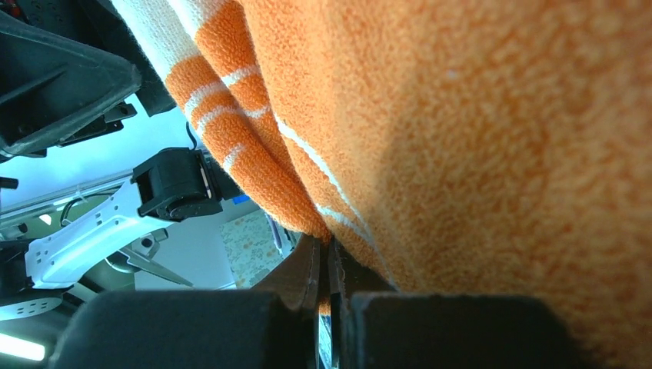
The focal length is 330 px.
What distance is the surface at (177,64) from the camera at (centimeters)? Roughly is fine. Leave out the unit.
12

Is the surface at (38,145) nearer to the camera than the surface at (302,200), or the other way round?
surface at (302,200)

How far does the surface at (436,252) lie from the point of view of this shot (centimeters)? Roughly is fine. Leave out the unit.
7

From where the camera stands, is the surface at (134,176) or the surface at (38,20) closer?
surface at (38,20)

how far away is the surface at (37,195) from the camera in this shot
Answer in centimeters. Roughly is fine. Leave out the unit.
72

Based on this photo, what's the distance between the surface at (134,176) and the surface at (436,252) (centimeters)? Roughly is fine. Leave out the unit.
43

